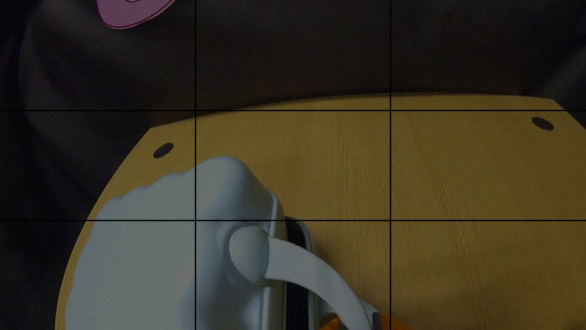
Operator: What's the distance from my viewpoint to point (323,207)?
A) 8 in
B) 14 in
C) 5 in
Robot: B
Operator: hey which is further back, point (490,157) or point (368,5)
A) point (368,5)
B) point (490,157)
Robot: A
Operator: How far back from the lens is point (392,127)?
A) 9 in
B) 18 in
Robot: B
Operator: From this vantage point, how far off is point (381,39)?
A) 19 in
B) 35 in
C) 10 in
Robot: A
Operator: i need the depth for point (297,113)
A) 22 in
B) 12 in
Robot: A
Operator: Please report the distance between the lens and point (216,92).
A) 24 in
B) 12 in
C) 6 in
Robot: A
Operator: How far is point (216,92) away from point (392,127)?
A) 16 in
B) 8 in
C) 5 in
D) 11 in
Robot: A
